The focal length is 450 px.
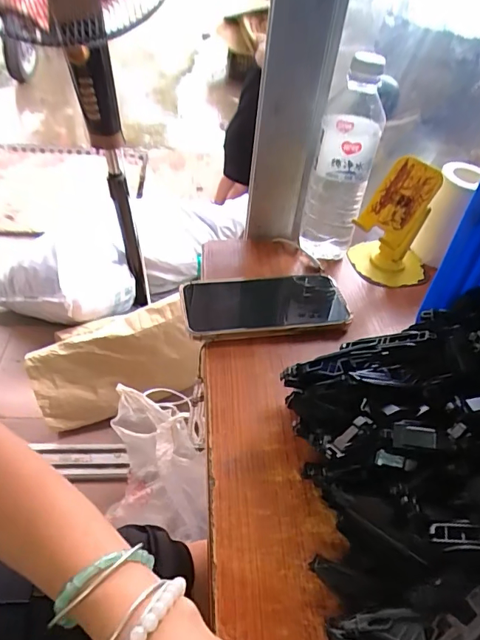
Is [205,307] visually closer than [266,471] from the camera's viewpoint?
No

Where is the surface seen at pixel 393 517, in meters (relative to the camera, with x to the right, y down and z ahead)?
(0.093, 0.120, 0.276)

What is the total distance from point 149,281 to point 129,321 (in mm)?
377

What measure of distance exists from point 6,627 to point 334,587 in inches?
10.42

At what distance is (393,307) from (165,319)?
0.512 m

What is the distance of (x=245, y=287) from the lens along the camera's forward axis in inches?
23.52

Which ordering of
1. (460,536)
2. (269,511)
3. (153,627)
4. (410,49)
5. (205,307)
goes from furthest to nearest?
(205,307)
(410,49)
(269,511)
(460,536)
(153,627)

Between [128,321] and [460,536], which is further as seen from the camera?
[128,321]

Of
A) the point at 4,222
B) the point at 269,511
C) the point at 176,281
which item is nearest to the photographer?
the point at 269,511

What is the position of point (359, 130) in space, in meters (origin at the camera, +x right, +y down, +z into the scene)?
(0.132, -0.209, 0.503)

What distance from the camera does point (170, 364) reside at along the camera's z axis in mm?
1013

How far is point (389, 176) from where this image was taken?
0.502 metres

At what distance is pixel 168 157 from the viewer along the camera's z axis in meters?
1.998

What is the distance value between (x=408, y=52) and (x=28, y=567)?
23.43 inches

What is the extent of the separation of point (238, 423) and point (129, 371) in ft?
2.178

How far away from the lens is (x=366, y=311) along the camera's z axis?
2.069ft

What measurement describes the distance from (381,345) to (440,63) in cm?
36.5

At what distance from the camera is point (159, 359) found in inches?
39.54

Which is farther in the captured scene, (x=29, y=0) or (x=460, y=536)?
(x=29, y=0)

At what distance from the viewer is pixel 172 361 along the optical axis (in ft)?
3.316

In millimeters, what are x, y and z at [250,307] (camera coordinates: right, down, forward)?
(15, -17, 623)

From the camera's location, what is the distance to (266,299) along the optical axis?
61.3 centimetres

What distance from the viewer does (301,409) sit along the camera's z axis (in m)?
0.353
